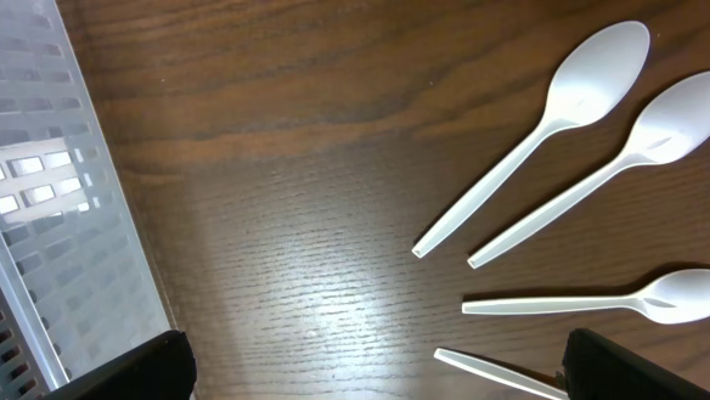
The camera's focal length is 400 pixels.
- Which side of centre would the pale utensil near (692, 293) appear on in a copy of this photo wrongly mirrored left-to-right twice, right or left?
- right
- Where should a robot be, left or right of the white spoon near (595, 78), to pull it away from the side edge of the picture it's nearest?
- left
